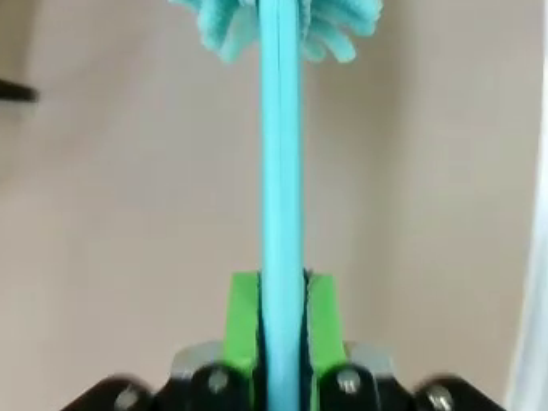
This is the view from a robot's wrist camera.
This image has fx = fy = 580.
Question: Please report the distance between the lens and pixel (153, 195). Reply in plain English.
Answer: The depth at pixel (153, 195) is 43.9cm.

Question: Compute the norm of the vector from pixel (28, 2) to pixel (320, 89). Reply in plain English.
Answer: The estimated distance from pixel (320, 89) to pixel (28, 2) is 27.1cm.

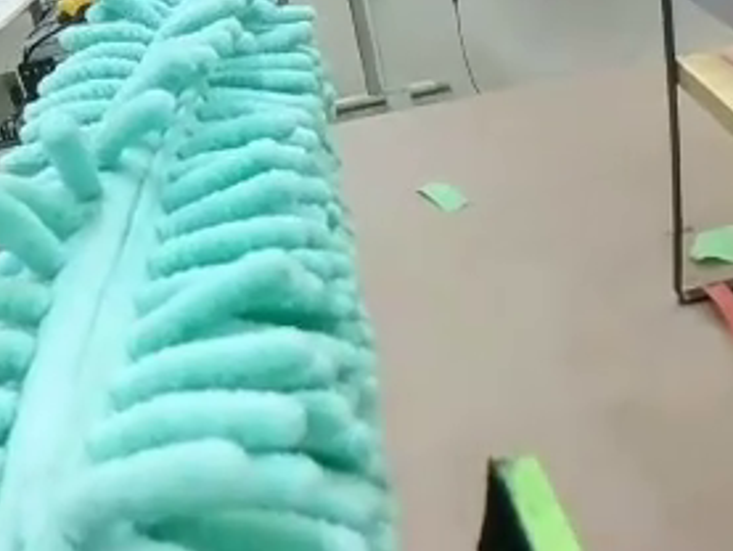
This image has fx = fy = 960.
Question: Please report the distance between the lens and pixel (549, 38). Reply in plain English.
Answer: The depth at pixel (549, 38) is 365.8cm.

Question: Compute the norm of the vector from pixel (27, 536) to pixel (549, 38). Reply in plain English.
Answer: The estimated distance from pixel (549, 38) to pixel (27, 536) is 375.6cm.

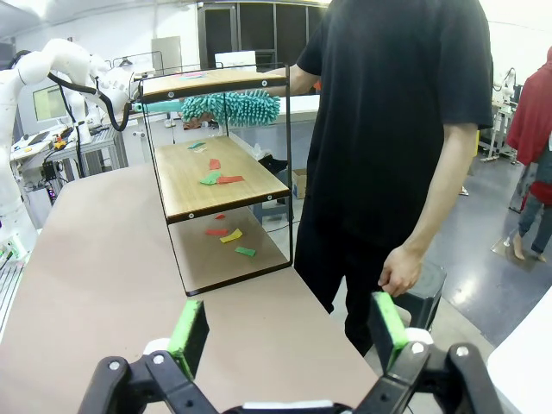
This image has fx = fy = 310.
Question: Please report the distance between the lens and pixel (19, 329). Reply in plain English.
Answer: The depth at pixel (19, 329) is 41.5cm.

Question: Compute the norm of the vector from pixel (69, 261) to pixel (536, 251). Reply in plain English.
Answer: The estimated distance from pixel (536, 251) to pixel (69, 261) is 252.7cm.

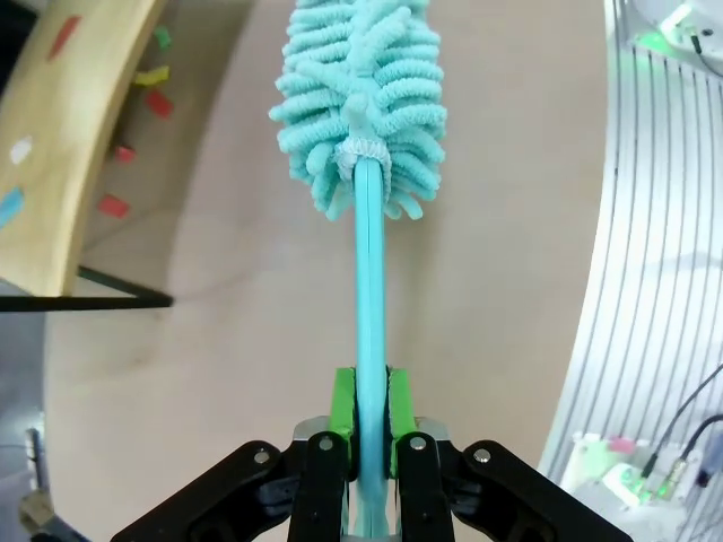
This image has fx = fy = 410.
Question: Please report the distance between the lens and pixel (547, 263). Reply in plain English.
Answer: The depth at pixel (547, 263) is 35.0cm.

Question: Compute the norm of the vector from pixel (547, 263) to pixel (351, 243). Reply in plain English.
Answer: The estimated distance from pixel (351, 243) to pixel (547, 263) is 18.1cm.

